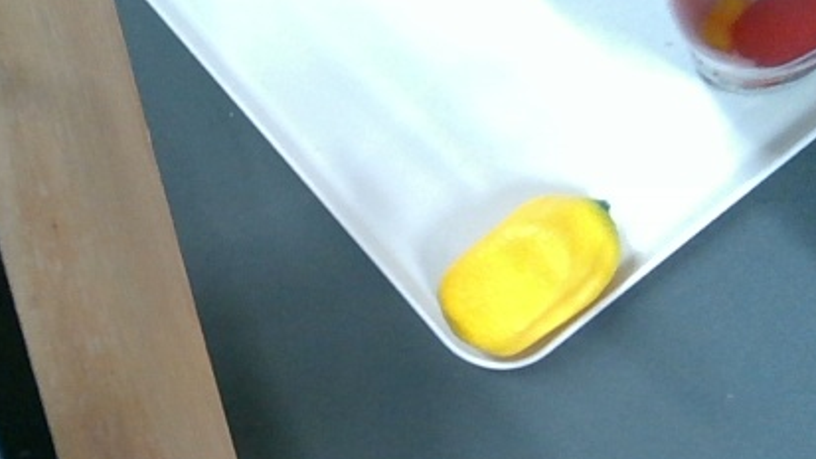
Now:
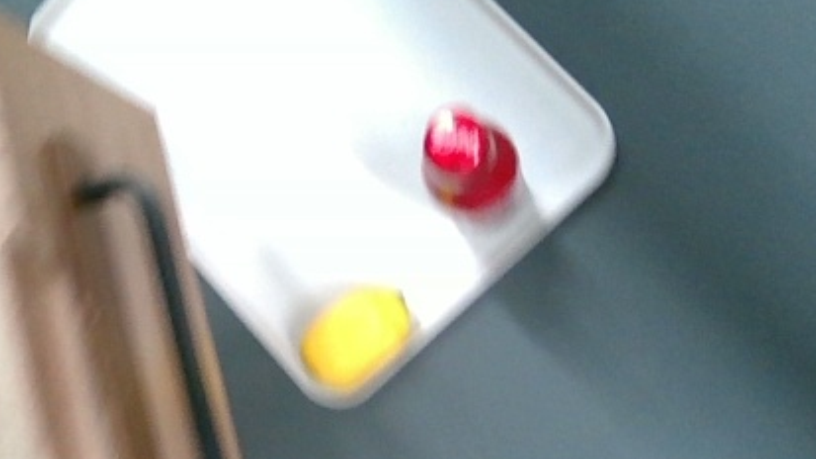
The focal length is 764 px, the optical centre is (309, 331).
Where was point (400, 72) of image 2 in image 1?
out of view
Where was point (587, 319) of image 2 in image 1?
out of view
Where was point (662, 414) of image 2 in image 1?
out of view
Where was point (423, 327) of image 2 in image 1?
[640, 258]
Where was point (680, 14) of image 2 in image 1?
out of view
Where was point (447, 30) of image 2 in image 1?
out of view
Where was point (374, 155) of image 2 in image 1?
out of view
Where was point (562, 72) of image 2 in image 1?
out of view
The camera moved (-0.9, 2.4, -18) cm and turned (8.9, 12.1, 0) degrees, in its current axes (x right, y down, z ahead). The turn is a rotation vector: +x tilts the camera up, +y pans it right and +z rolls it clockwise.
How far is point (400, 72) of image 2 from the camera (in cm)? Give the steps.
In image 1: out of view, so can't triangulate
Depth ≈ 52.2 cm
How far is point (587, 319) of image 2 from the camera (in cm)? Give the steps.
In image 1: out of view, so can't triangulate
Depth ≈ 50.1 cm
